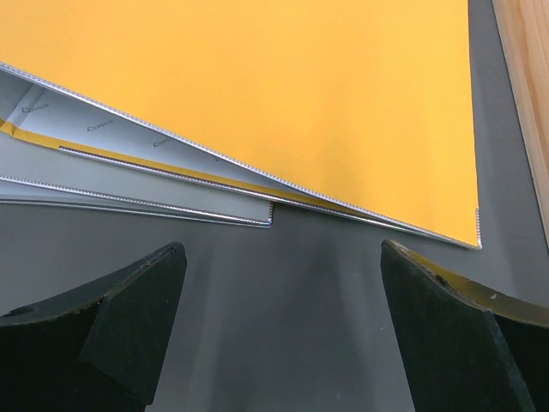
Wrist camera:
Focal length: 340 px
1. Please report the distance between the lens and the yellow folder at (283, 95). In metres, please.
0.186m
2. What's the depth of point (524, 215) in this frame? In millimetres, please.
200mm
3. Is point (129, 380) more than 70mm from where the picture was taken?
Yes
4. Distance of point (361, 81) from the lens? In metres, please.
0.208m
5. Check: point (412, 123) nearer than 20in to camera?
Yes
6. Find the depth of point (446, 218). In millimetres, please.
189mm
